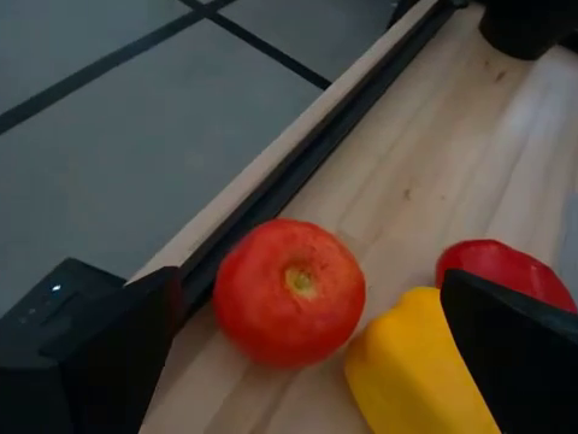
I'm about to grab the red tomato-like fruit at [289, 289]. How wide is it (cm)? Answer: roughly 6.4 cm
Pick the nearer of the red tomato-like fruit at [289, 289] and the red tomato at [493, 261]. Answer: Should be the red tomato-like fruit.
